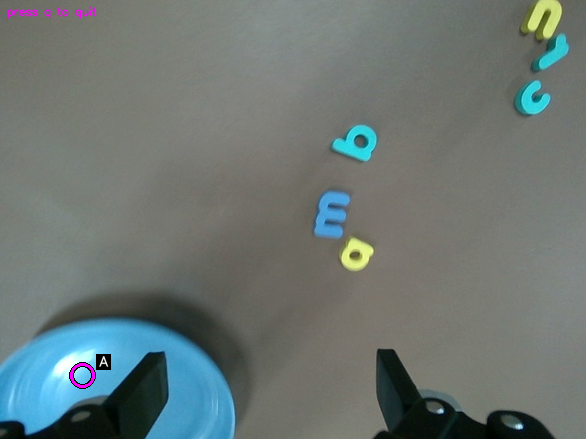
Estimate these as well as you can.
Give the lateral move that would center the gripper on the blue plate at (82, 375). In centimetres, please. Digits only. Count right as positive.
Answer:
-17.1
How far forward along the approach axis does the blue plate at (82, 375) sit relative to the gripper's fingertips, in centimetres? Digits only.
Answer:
12.8
